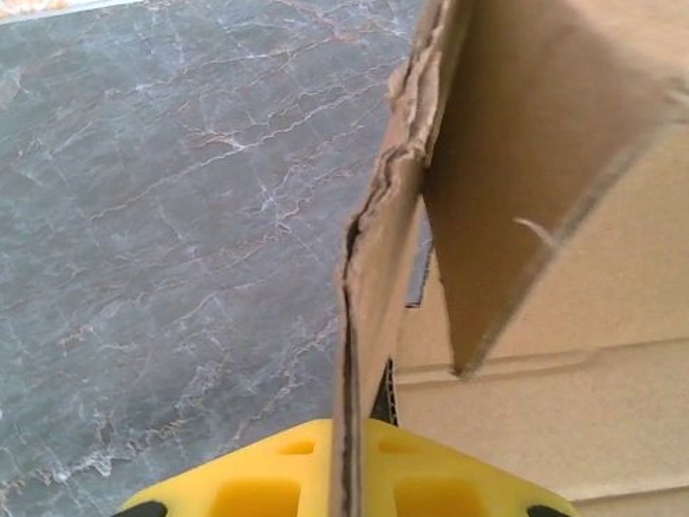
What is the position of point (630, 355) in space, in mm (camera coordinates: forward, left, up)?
(202, -105, -36)

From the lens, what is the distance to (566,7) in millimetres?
60

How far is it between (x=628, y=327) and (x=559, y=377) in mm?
32

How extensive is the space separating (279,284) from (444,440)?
0.084 m

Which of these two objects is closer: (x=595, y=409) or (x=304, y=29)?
(x=595, y=409)

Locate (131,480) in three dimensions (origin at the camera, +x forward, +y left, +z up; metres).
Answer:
(0.181, 0.071, -0.074)

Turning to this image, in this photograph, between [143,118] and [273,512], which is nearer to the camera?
[273,512]

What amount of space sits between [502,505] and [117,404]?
0.162 m

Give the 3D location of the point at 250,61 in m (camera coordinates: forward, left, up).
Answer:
(0.264, 0.046, 0.096)

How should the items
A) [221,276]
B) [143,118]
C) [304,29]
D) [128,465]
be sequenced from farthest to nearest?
1. [304,29]
2. [143,118]
3. [221,276]
4. [128,465]

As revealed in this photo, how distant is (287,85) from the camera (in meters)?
0.259

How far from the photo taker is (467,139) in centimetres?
8.3

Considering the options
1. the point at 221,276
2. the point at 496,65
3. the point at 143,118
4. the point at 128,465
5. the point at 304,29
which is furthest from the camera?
the point at 304,29

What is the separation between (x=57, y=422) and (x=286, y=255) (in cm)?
10.1

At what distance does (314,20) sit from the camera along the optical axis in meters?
0.280

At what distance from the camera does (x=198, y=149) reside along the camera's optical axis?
239 mm

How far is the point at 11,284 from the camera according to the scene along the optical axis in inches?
8.09

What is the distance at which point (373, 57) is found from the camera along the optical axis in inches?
10.71

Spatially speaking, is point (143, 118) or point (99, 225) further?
point (143, 118)

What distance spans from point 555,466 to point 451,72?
15.3cm

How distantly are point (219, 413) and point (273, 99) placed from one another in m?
0.144

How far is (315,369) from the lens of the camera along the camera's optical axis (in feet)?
0.664

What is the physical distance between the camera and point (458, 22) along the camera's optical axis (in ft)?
0.254
